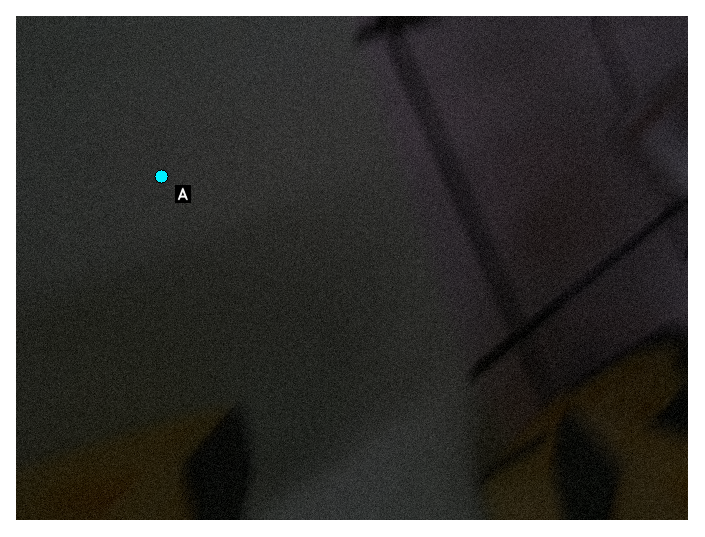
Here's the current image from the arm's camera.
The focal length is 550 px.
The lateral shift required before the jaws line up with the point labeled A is 52 mm left.
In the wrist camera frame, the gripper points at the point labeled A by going up.
